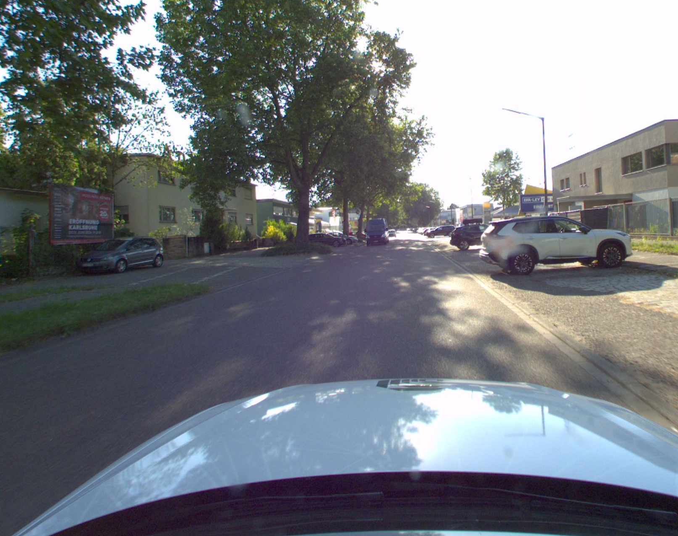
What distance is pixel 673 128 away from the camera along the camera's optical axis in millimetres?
23413

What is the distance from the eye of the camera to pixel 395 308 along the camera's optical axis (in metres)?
7.17

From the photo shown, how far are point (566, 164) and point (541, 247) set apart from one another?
36583 millimetres

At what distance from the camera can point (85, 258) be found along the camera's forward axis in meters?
19.6

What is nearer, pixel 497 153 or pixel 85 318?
pixel 85 318

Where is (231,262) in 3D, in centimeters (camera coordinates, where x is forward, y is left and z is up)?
(2226, 527, 35)

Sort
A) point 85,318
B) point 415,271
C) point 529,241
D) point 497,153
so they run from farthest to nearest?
point 497,153 → point 415,271 → point 529,241 → point 85,318

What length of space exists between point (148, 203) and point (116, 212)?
1073 centimetres

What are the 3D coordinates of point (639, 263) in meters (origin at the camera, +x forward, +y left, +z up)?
(10.45, -8.57, 0.06)

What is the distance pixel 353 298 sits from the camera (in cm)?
838

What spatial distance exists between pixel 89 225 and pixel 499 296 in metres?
20.3

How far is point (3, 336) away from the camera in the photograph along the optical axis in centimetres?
661

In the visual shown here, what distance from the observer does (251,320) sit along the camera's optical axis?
691cm

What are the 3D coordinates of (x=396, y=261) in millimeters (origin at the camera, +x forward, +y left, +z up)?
(17774, -2627, 278)

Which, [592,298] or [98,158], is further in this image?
[98,158]

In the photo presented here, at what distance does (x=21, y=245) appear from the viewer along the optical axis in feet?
61.5

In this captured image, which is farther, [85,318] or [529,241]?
[529,241]

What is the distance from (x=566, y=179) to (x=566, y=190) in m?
1.23

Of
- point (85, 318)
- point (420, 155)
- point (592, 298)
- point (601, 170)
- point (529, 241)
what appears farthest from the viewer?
point (420, 155)

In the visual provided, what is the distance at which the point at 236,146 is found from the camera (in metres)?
22.8

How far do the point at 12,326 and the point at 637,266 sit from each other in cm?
1333

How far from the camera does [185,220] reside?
129ft

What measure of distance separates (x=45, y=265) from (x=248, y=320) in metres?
16.3
